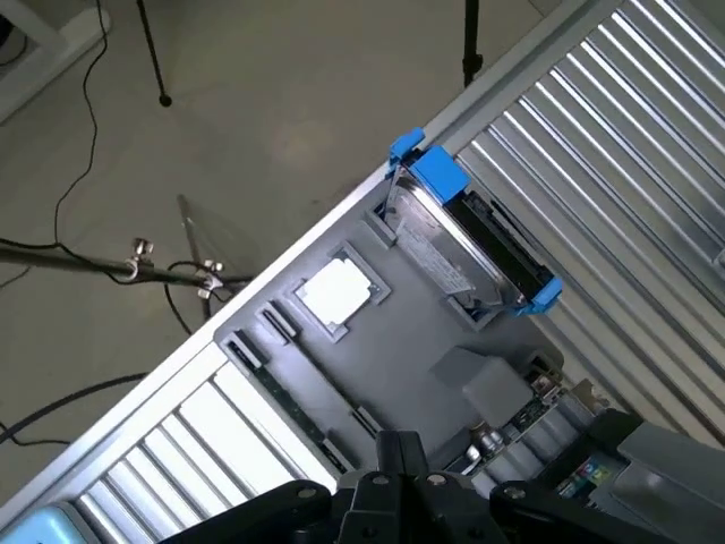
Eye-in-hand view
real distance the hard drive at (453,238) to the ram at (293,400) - 206 millimeters
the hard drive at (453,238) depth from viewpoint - 232 millimeters
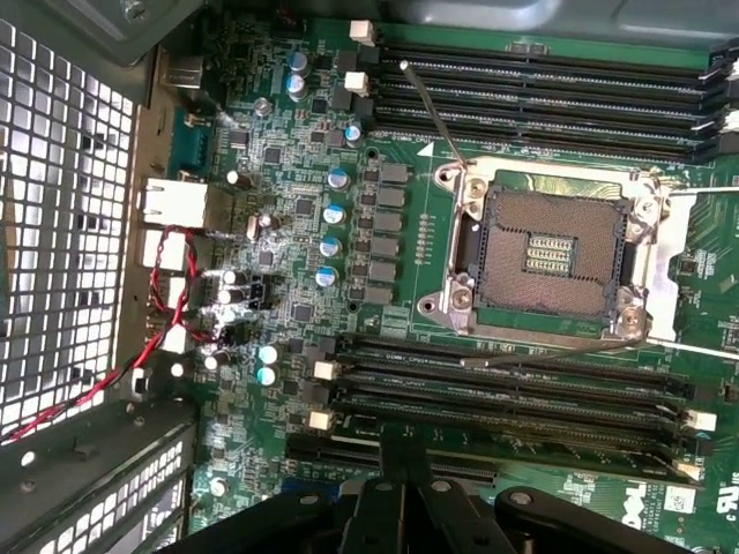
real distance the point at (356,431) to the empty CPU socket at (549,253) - 109 millimeters
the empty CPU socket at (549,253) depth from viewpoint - 191 millimeters
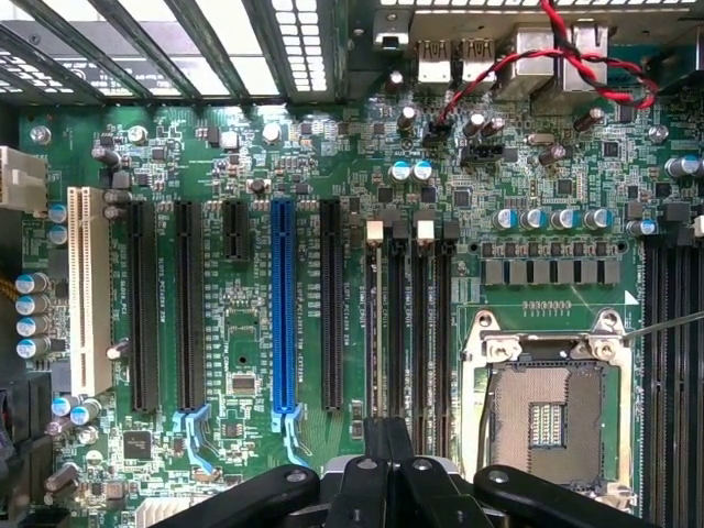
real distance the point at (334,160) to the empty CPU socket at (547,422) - 151 millimeters
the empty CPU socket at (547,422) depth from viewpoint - 192 millimeters
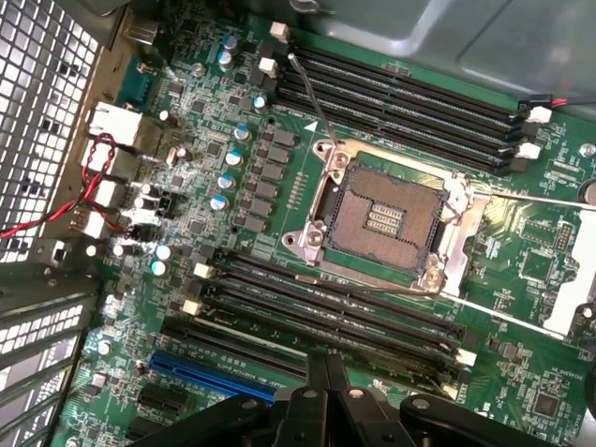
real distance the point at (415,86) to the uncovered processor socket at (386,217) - 76 millimeters
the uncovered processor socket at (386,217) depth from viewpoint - 212 millimeters
